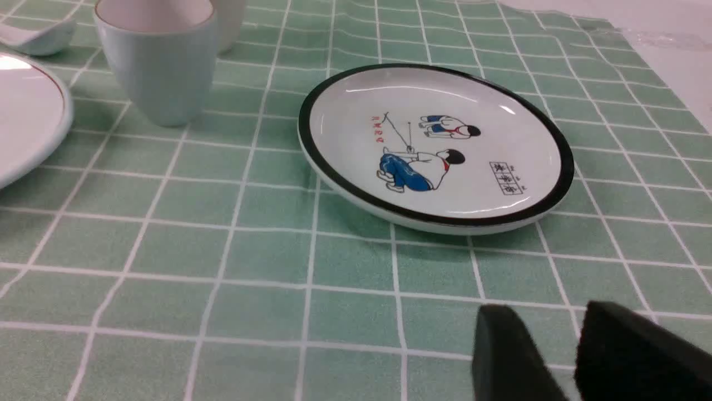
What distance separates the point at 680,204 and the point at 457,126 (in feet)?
0.541

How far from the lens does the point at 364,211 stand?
1.026 ft

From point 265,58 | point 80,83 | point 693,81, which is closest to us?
point 80,83

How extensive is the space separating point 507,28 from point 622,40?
13.2 cm

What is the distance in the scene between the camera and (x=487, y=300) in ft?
0.906

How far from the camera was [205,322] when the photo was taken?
0.799 feet

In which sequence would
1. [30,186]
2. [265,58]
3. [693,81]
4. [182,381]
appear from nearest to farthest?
[182,381]
[30,186]
[265,58]
[693,81]

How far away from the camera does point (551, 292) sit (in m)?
0.286

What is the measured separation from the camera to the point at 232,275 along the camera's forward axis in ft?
0.869

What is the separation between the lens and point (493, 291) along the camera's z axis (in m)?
0.281

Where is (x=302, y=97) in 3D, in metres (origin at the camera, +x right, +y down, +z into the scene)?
(-0.049, -0.088, 0.392)

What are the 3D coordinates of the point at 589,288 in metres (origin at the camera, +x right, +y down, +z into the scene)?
(0.129, 0.045, 0.292)

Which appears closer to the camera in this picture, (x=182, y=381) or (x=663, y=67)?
(x=182, y=381)

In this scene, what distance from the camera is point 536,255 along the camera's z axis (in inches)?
12.01

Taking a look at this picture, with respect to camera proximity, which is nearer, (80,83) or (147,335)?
(147,335)

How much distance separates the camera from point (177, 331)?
0.238m

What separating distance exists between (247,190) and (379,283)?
10.3 centimetres

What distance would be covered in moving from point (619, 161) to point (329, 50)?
0.839 ft

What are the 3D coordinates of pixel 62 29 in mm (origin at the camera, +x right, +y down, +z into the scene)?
(-234, -139, 390)

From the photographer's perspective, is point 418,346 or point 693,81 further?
point 693,81

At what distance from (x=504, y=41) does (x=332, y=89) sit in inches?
8.94

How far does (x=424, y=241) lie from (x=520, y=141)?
0.427 feet

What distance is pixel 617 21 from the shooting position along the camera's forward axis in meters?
0.587
